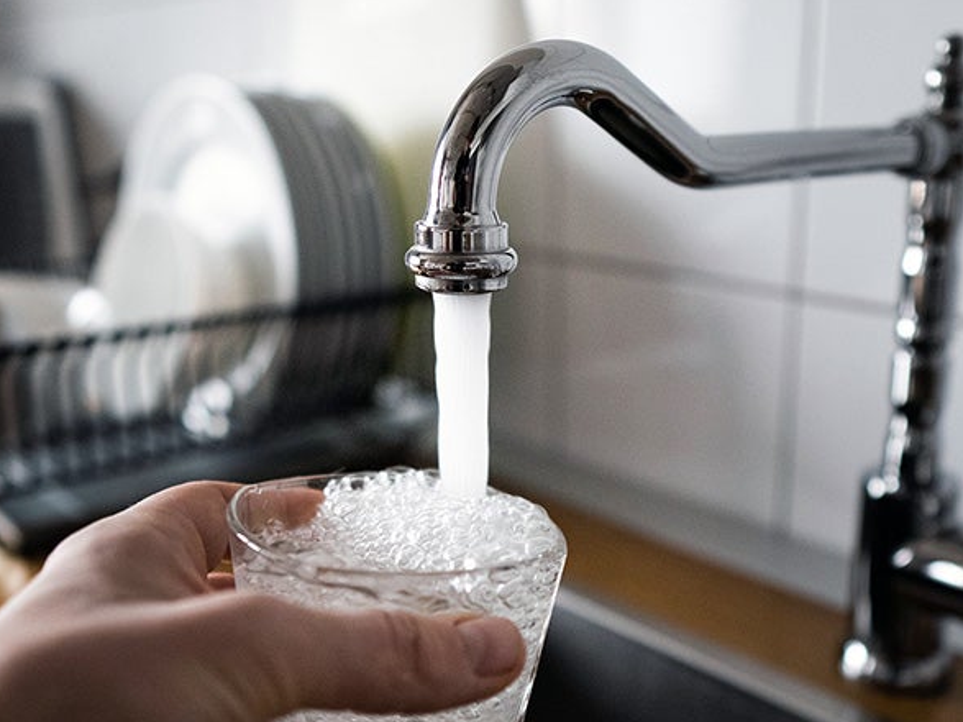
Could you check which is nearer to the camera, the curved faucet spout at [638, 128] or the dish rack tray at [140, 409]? The curved faucet spout
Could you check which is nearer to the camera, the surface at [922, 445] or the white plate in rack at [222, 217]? The surface at [922, 445]
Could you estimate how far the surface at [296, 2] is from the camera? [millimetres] ~1155 mm
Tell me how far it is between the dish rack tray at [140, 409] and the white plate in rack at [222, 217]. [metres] ~0.127 m
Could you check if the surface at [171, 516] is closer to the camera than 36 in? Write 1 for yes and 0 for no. 1
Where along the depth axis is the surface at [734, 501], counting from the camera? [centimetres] ~92.7 cm
